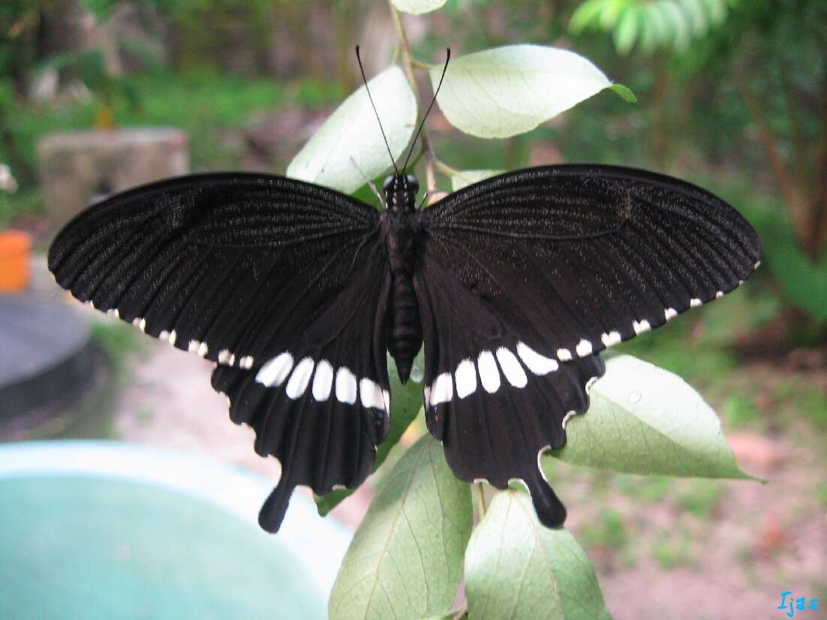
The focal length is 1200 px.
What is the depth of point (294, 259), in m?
0.179
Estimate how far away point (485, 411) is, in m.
0.169
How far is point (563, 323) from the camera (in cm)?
16.6
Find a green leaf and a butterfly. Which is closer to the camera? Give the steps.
Green leaf: at (648, 426), depth ~ 14.6 cm
Butterfly: at (405, 296), depth ~ 18.2 cm
Compare the depths: 14.6 < 18.2
Closer: green leaf
